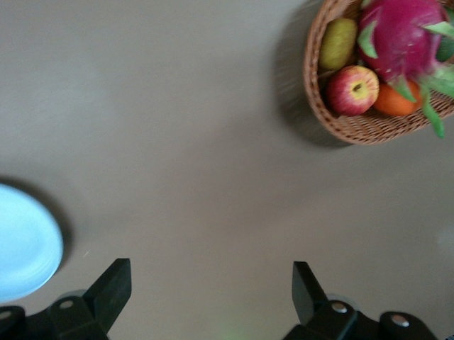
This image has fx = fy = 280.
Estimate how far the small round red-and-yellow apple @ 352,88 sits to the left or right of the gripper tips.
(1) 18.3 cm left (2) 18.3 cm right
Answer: 2
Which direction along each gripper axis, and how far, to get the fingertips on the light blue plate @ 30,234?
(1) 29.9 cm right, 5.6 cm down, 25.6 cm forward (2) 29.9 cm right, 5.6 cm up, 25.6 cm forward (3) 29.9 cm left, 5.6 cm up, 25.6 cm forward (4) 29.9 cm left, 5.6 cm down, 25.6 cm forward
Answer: 4
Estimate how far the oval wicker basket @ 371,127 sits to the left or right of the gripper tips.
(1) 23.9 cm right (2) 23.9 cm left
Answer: 1
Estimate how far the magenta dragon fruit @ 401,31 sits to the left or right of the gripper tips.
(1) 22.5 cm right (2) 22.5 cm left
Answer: 1
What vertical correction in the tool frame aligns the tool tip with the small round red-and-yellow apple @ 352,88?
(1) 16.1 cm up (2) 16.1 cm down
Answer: 1
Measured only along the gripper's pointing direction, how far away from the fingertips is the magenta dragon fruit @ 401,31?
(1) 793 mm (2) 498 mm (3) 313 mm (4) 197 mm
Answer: 4
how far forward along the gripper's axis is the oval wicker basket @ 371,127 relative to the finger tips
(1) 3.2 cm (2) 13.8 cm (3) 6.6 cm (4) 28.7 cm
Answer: 4
